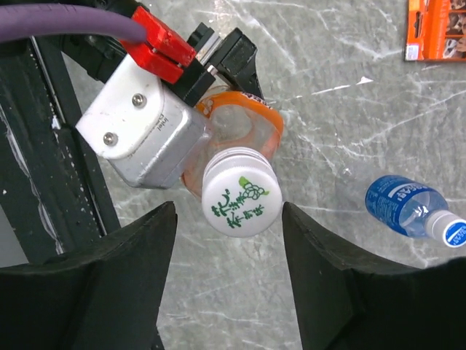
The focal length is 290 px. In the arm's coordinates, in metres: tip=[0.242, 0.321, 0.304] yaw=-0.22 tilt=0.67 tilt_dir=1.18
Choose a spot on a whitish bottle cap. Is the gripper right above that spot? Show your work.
Whitish bottle cap: pixel (242, 191)
Spot straight below the gripper: (228, 208)
Offset right in the image ~ 0.002 m
Offset up in the image ~ 0.022 m
Image right, in the arm's axes = (cos(yaw), sin(yaw)) = (cos(-0.22), sin(-0.22)) = (0.976, -0.218)
Image up, in the arm's axes = (-sin(yaw), cos(yaw)) = (0.218, 0.976)
Move = offset right * image right + offset up * image up = 0.002 * (0.976, -0.218) + 0.022 * (0.218, 0.976) = (0.007, 0.021) m
New position = tip + move = (0.242, 0.321) + (0.007, 0.021) = (0.249, 0.342) m
Length of the move = sqrt(0.007**2 + 0.021**2) = 0.022 m
Lined up (within 0.02 m)? 0.022 >= 0.02, so no
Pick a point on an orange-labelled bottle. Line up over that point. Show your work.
Orange-labelled bottle: pixel (244, 130)
Spot straight below the gripper: (228, 208)
Offset right in the image ~ 0.009 m
Offset up in the image ~ 0.040 m
Image right, in the arm's axes = (cos(yaw), sin(yaw)) = (cos(-0.22), sin(-0.22)) = (0.976, -0.218)
Image up, in the arm's axes = (-sin(yaw), cos(yaw)) = (0.218, 0.976)
Move = offset right * image right + offset up * image up = 0.009 * (0.976, -0.218) + 0.040 * (0.218, 0.976) = (0.018, 0.037) m
New position = tip + move = (0.242, 0.321) + (0.018, 0.037) = (0.260, 0.358) m
Length of the move = sqrt(0.018**2 + 0.037**2) = 0.041 m
Lined up to begin with (within 0.02 m)? 0.041 >= 0.02, so no
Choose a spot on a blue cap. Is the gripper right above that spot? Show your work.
Blue cap: pixel (455, 232)
Spot straight below the gripper: (228, 208)
Offset right in the image ~ 0.224 m
Offset up in the image ~ -0.064 m
Image right, in the arm's axes = (cos(yaw), sin(yaw)) = (cos(-0.22), sin(-0.22)) = (0.976, -0.218)
Image up, in the arm's axes = (-sin(yaw), cos(yaw)) = (0.218, 0.976)
Move = offset right * image right + offset up * image up = 0.224 * (0.976, -0.218) + (-0.064) * (0.218, 0.976) = (0.205, -0.111) m
New position = tip + move = (0.242, 0.321) + (0.205, -0.111) = (0.447, 0.210) m
Length of the move = sqrt(0.205**2 + (-0.111)**2) = 0.233 m
Lined up (within 0.02 m)? 0.233 >= 0.02, so no
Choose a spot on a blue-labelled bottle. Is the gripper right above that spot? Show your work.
Blue-labelled bottle: pixel (404, 206)
Spot straight below the gripper: (228, 208)
Offset right in the image ~ 0.203 m
Offset up in the image ~ -0.053 m
Image right, in the arm's axes = (cos(yaw), sin(yaw)) = (cos(-0.22), sin(-0.22)) = (0.976, -0.218)
Image up, in the arm's axes = (-sin(yaw), cos(yaw)) = (0.218, 0.976)
Move = offset right * image right + offset up * image up = 0.203 * (0.976, -0.218) + (-0.053) * (0.218, 0.976) = (0.187, -0.096) m
New position = tip + move = (0.242, 0.321) + (0.187, -0.096) = (0.429, 0.225) m
Length of the move = sqrt(0.187**2 + (-0.096)**2) = 0.210 m
Lined up (within 0.02 m)? 0.210 >= 0.02, so no
